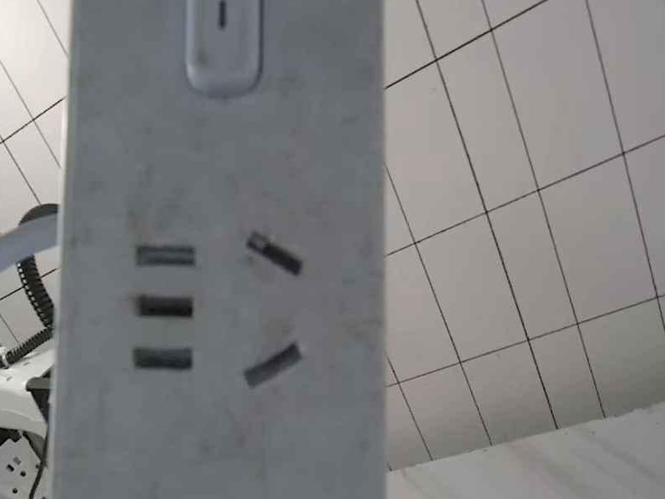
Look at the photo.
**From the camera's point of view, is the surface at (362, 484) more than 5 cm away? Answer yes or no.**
yes

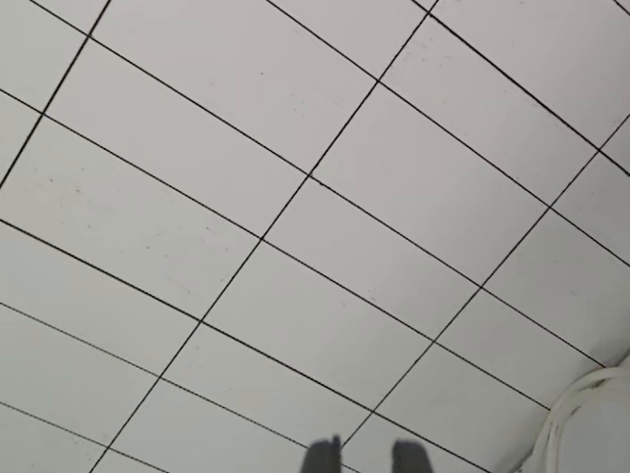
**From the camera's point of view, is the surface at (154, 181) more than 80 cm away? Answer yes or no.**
no

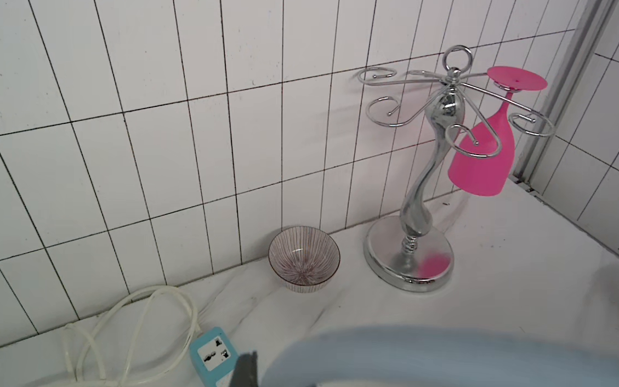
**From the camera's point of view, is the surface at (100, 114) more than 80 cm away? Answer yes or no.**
no

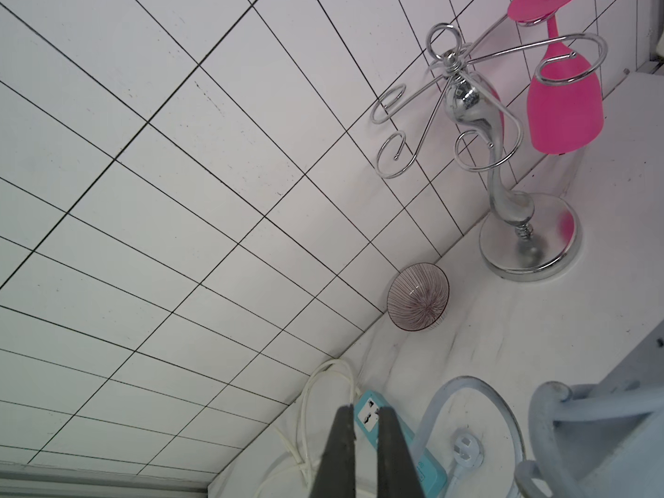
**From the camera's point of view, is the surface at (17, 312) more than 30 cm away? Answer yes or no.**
yes

